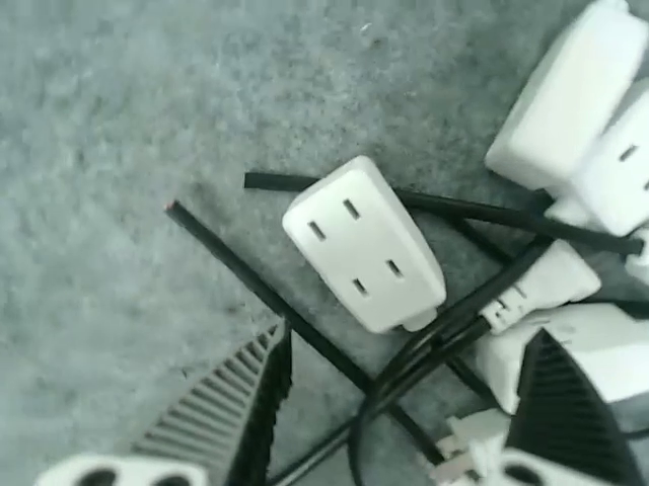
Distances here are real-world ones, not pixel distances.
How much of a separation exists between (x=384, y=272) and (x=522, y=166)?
0.184ft

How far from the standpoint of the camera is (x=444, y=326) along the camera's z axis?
0.16 meters

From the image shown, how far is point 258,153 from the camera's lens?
0.15 metres

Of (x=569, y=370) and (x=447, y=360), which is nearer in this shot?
(x=569, y=370)

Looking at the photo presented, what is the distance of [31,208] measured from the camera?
0.459 feet

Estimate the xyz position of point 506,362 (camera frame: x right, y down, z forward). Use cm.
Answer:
(6.2, 4.0, 15.5)

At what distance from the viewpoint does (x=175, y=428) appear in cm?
8.3

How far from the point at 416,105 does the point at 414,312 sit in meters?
0.07

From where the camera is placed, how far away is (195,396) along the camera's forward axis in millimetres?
91

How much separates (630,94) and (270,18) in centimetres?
11.9

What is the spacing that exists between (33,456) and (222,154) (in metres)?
0.12

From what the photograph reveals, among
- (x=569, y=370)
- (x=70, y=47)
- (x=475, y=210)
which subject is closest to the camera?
(x=569, y=370)

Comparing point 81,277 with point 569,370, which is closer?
point 569,370

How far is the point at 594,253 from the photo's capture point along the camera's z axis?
0.590 feet

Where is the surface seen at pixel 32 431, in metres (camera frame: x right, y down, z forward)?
(-0.096, 0.063, 0.151)

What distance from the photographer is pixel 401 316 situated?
0.468ft

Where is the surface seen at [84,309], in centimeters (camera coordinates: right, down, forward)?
(-7.6, 2.1, 14.8)

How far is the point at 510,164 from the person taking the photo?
14.7 cm

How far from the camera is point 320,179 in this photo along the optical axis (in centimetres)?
15.2

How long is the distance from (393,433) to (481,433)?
0.107ft

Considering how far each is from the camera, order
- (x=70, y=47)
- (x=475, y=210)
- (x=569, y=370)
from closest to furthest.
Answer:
(x=569, y=370) < (x=70, y=47) < (x=475, y=210)

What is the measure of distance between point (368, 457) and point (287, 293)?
0.07m
